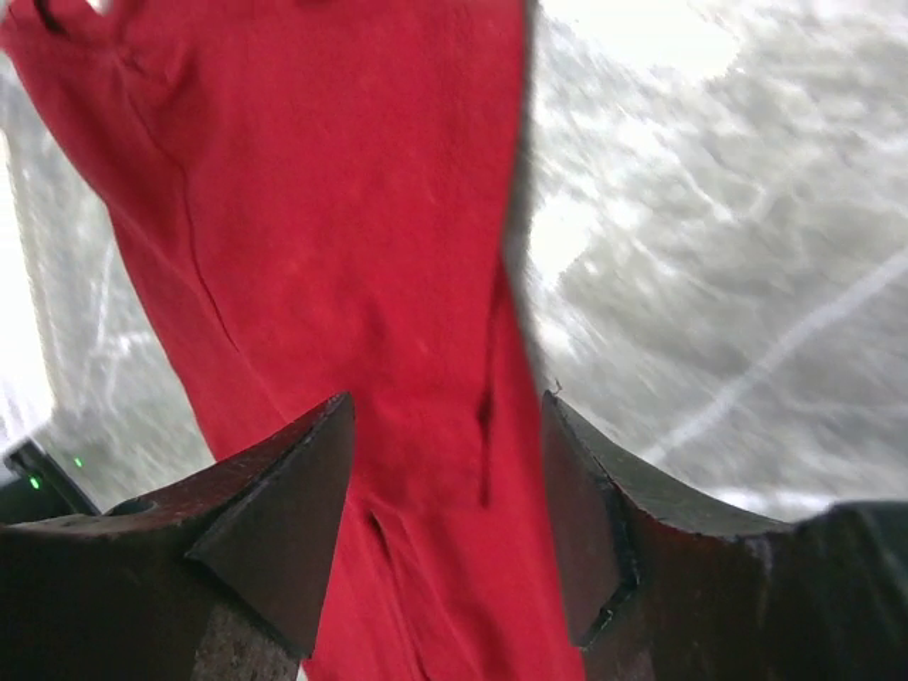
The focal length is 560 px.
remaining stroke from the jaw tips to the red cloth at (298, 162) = 0.106 meters
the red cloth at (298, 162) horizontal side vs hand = left
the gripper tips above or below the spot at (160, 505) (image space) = above
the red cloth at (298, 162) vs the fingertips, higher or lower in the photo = higher
